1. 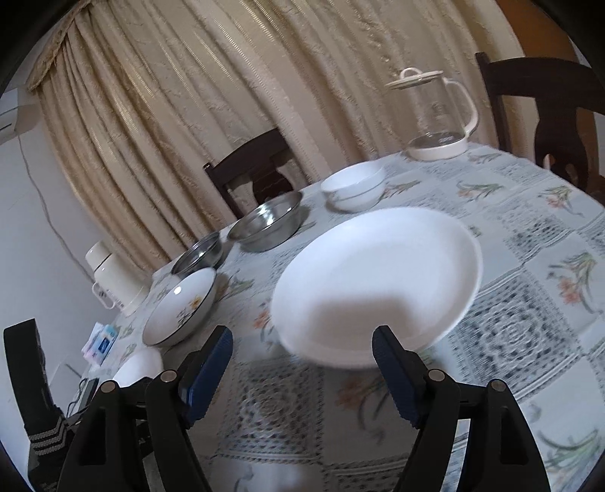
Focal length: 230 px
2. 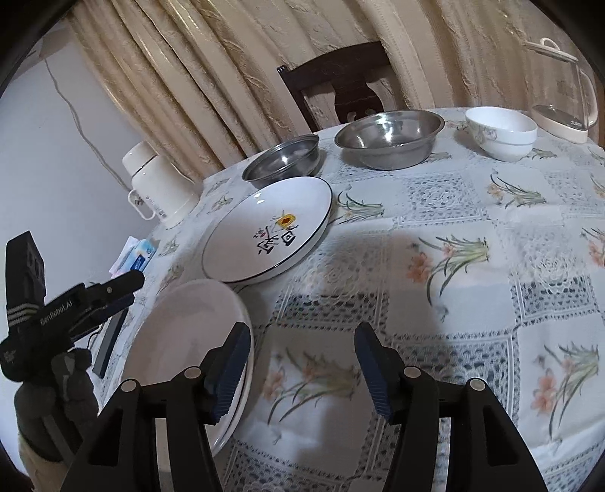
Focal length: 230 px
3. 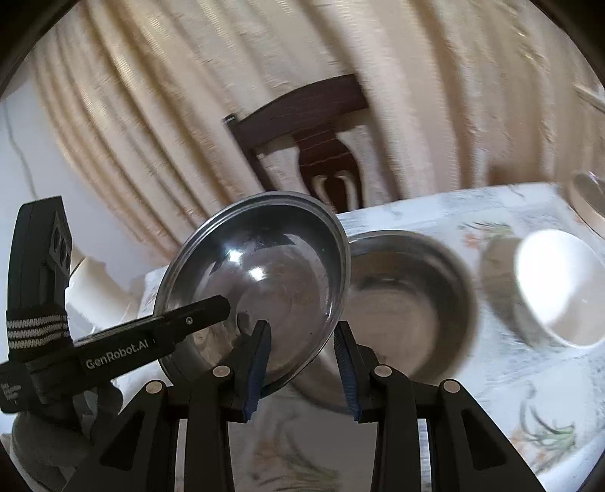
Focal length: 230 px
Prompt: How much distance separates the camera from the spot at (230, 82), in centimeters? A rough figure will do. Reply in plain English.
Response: Seen from the camera, the spot at (230, 82) lies at a depth of 45 centimeters.

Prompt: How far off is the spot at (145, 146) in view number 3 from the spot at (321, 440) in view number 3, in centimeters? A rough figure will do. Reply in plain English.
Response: The Euclidean distance from the spot at (321, 440) in view number 3 to the spot at (145, 146) in view number 3 measures 79 centimeters.

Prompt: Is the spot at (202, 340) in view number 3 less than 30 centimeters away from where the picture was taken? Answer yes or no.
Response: Yes.

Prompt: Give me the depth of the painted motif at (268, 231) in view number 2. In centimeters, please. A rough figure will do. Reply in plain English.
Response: The painted motif at (268, 231) in view number 2 is at a depth of 30 centimeters.

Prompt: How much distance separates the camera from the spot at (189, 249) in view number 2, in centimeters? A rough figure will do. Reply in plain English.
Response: The z-distance from the camera to the spot at (189, 249) in view number 2 is 40 centimeters.

